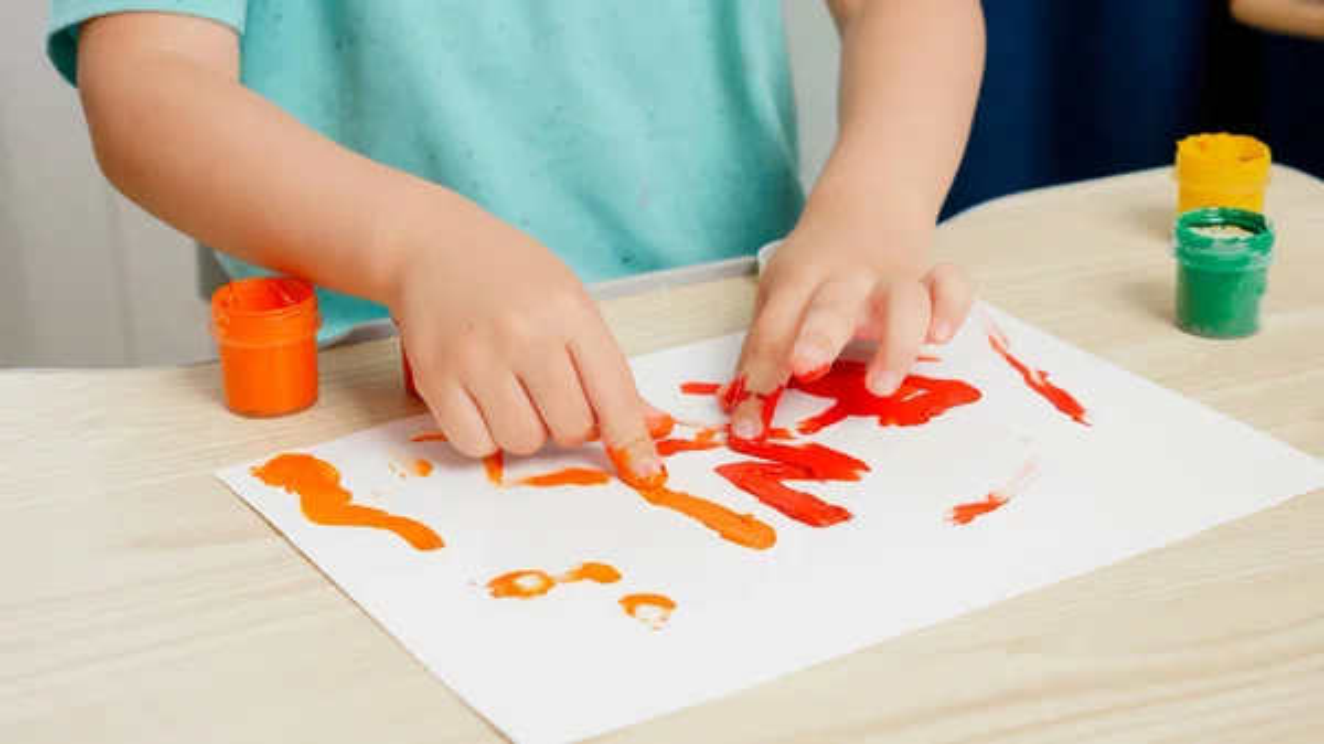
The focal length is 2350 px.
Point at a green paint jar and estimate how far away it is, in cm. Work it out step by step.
Position in the image: (1221, 270)
Edges: (1216, 336), (1228, 208)
Apparent span = sqrt((1228 - 1216)^2 + (336 - 208)^2) = 129 px
Real span ≈ 4.4 cm
Distance from the camera = focal length * real span / apparent span = 2350 * 4.4 / 129 = 80.2 cm
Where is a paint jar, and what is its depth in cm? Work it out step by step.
Position in the image: (268, 345)
Edges: (261, 277), (274, 416)
Apparent span = sqrt((274 - 261)^2 + (416 - 277)^2) = 140 px
Real span ≈ 4.4 cm
Distance from the camera = focal length * real span / apparent span = 2350 * 4.4 / 140 = 73.9 cm
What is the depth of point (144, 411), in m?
0.758
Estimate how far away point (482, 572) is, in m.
0.659
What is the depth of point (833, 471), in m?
0.714
